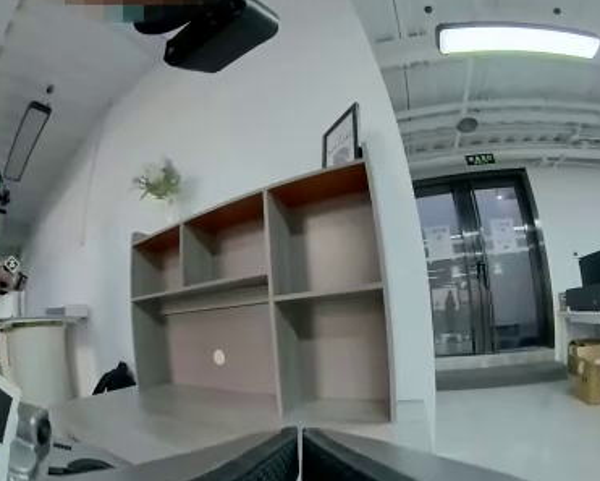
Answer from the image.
### camera distance: pixel column 228, row 384 less than pixel column 507, row 305? Return a boolean.
True

### Pixel column 345, row 141 vs pixel column 450, row 379: is the first one nearer the camera? Return a boolean.
True

### Looking at this photo, would you say pixel column 304, row 373 is nearer to the camera than pixel column 107, row 376? Return a boolean.
True

### Report the depth value at pixel column 251, row 214. Use cm.
78.2 centimeters

### Estimate, in the real 3D scene, the distance from pixel column 345, row 141 to pixel column 228, row 384. Use cm.
83.4 centimeters

### how far apart pixel column 450, row 379 and pixel column 107, row 376
Use cm.
336.6 centimeters

### Please give distance of pixel column 507, row 305 from pixel column 304, row 373. Use cm.
337.5 centimeters

